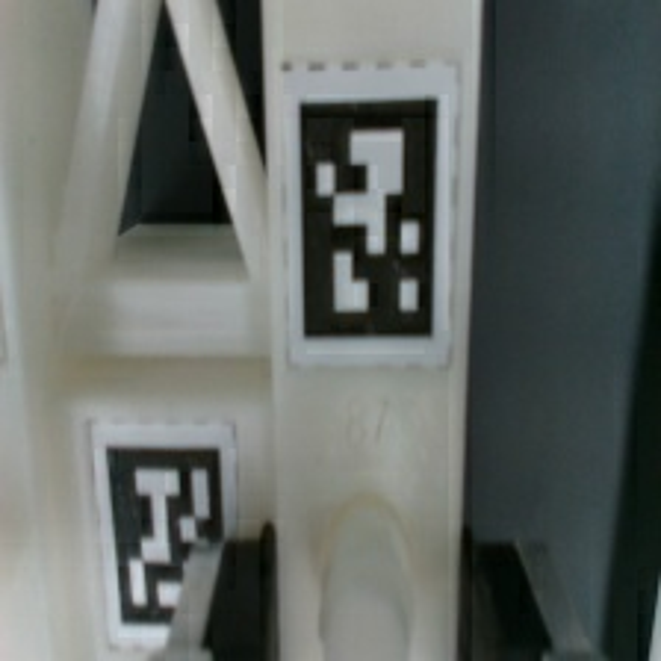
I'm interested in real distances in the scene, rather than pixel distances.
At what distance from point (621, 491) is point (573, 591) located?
3.0 cm

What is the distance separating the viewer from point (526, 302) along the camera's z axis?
0.174 meters

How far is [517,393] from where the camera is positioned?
0.180m

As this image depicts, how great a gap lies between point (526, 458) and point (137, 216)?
15.8 centimetres

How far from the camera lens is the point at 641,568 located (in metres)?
0.189

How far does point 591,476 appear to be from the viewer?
0.184m

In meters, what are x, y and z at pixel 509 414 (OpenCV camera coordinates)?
(0.067, 0.020, 0.181)

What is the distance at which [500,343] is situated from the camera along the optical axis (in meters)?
0.177

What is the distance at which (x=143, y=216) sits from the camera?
17.4 centimetres

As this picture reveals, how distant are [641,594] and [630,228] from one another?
87mm

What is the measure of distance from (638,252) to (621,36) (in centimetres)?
4.4

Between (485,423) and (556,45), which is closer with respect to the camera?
(556,45)

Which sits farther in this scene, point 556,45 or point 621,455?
point 621,455

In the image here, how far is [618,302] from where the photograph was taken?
0.173m

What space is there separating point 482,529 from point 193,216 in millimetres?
133

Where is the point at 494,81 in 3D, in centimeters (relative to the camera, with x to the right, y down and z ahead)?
(5.5, -4.8, 16.3)

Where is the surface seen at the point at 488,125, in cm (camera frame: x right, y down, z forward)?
(5.4, -4.0, 16.5)

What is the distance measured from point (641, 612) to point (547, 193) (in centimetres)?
10.8

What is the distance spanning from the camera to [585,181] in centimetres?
16.7

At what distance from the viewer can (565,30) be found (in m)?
0.159
